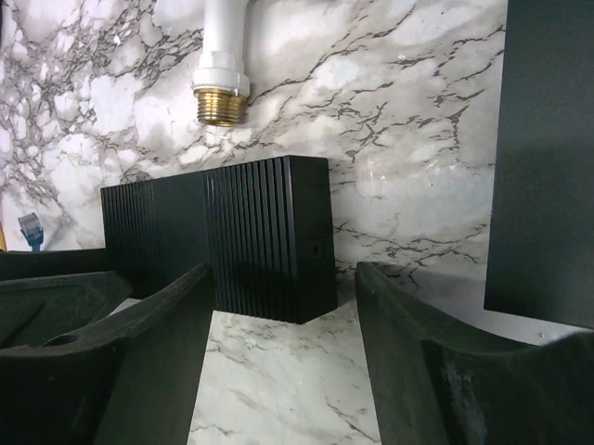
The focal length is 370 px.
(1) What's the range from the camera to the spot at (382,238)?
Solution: Roughly 14.7 cm
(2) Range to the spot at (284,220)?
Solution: Roughly 13.9 cm
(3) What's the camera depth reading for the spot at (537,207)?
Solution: Roughly 9.5 cm
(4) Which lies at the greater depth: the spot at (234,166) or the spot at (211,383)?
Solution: The spot at (211,383)
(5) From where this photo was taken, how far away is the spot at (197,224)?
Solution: Roughly 16.9 cm
